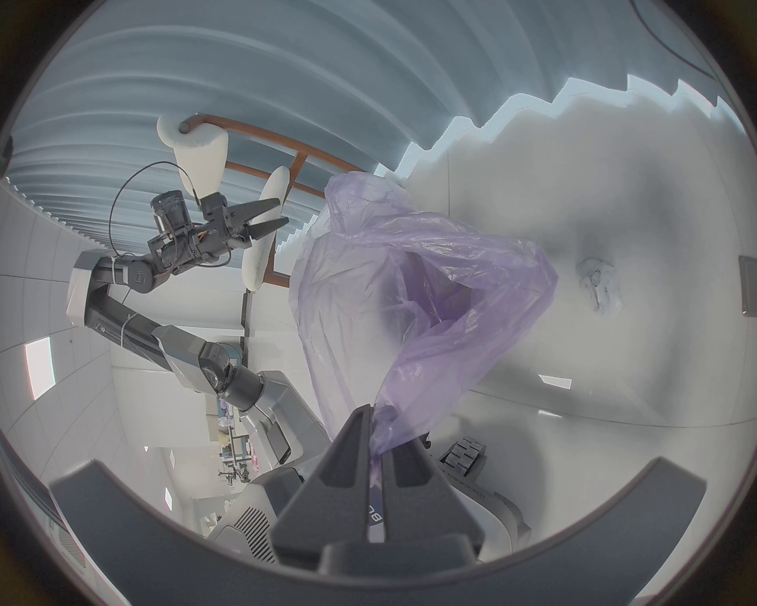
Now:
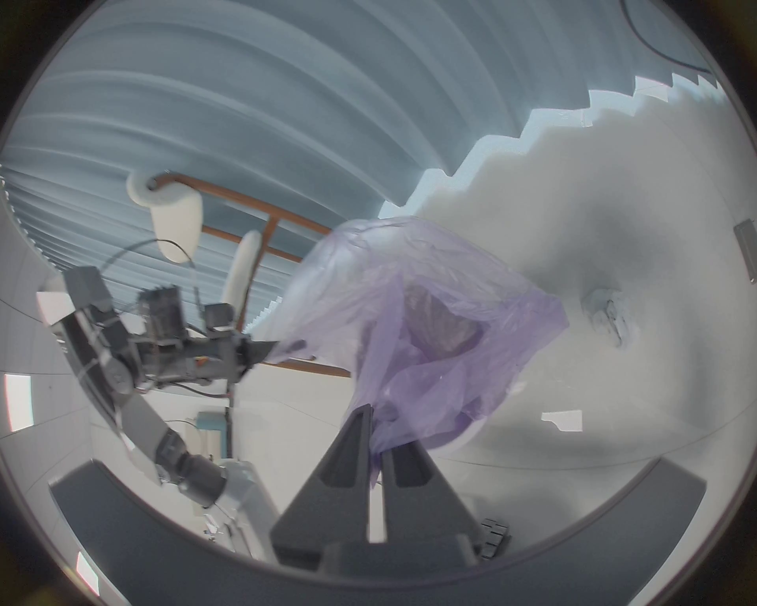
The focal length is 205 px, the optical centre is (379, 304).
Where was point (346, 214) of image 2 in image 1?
[371, 152]
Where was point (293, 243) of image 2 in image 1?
[318, 178]
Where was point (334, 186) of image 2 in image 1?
[361, 125]
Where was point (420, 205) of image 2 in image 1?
[445, 150]
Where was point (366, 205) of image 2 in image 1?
[392, 145]
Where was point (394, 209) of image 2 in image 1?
[418, 152]
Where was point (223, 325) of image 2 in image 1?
moved
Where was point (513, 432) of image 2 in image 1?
[499, 366]
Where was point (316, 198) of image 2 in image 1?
[342, 136]
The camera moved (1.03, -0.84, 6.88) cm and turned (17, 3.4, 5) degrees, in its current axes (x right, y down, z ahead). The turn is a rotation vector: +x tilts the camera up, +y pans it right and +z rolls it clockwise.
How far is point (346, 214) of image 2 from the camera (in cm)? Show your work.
Same point in image 1: (371, 152)
Lens distortion: too large to triangulate
Depth ≈ 69.0 cm
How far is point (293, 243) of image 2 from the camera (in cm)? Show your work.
Same point in image 1: (318, 178)
Lens distortion: too large to triangulate
Depth ≈ 86.2 cm
